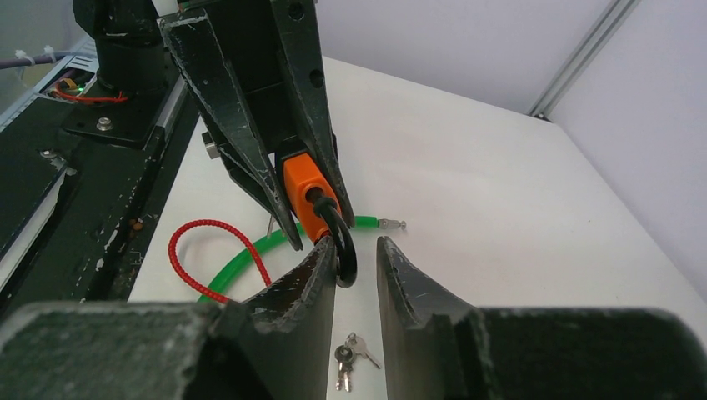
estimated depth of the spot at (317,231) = 7 inches.
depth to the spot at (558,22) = 28 inches.
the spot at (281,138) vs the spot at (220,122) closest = The spot at (220,122).
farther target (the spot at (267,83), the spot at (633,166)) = The spot at (633,166).
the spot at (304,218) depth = 7 inches.
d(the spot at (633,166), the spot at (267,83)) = 27 inches.
